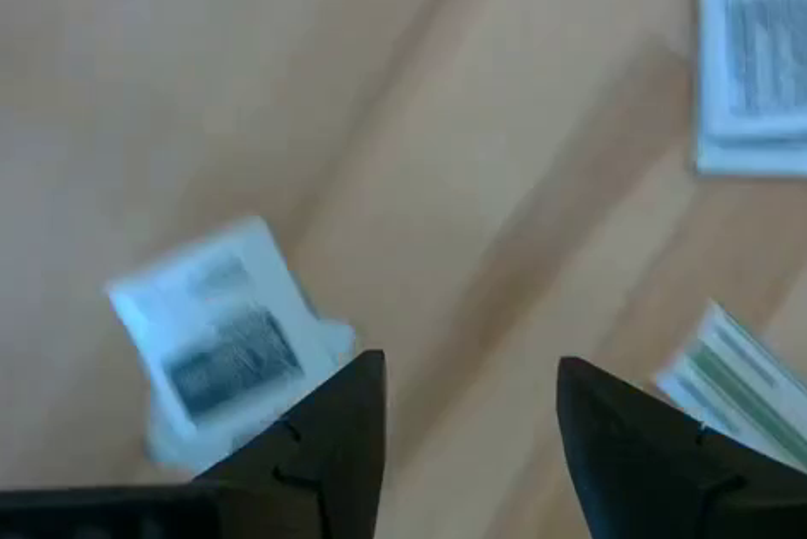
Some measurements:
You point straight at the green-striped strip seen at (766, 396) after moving 9.8 centimeters to the right and 4.0 centimeters down.
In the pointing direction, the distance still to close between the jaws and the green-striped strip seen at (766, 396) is 5.8 centimeters.
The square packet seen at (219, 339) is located 9.3 centimeters from the end effector's fingertips.
